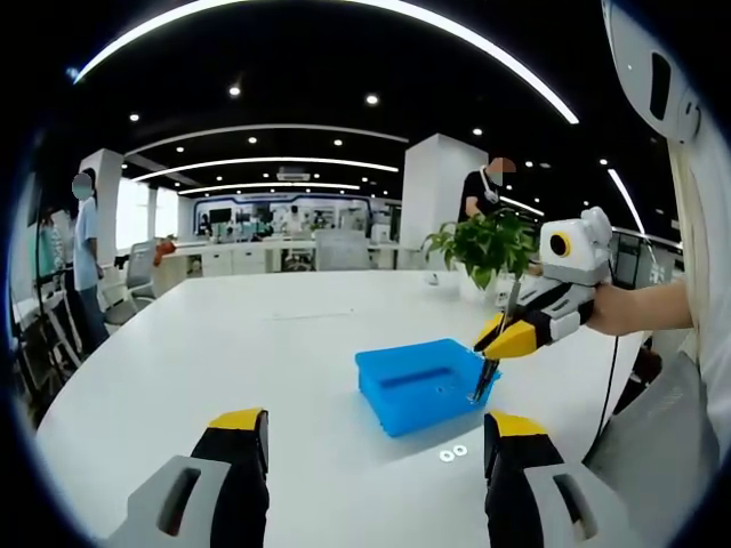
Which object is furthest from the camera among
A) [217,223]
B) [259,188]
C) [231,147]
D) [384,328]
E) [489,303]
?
[259,188]

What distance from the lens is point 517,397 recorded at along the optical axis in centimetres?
30.0

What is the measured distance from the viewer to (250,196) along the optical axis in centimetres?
479.8

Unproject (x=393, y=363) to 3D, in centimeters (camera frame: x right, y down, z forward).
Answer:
(2.1, 9.7, 33.8)

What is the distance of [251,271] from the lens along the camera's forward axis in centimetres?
236.2

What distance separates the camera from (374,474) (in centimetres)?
18.8

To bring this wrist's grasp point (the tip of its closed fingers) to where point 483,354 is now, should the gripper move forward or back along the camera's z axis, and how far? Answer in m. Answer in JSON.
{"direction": "forward", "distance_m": 0.076}

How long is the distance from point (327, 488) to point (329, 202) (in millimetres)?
5391

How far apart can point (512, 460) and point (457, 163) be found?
3.517 m

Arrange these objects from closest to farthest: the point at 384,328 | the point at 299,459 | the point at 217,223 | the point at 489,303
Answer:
the point at 299,459 → the point at 384,328 → the point at 489,303 → the point at 217,223

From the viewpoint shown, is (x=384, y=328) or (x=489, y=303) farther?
(x=489, y=303)

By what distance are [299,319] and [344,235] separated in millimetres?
1428

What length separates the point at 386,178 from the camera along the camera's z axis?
488.9 centimetres

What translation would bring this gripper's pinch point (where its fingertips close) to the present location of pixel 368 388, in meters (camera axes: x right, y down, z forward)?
(-0.016, 0.054, 0.163)

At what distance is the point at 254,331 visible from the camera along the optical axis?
0.466m

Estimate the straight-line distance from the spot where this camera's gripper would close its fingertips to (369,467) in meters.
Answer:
0.139

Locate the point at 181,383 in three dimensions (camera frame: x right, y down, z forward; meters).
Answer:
(-0.304, 0.133, 0.260)

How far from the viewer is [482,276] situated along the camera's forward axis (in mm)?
711

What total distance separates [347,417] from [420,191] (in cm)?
338.9

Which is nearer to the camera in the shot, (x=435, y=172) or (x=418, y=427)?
(x=418, y=427)

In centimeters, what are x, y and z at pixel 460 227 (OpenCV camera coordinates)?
(26.3, -22.0, 71.7)

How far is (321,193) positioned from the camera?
16.229 ft

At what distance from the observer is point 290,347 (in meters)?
0.421

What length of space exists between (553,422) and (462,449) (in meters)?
0.150

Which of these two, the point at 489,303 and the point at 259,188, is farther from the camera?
the point at 259,188

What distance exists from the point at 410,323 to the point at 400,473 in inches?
16.12

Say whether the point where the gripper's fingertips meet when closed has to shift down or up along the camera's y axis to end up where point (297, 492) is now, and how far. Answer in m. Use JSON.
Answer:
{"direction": "down", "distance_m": 0.119}
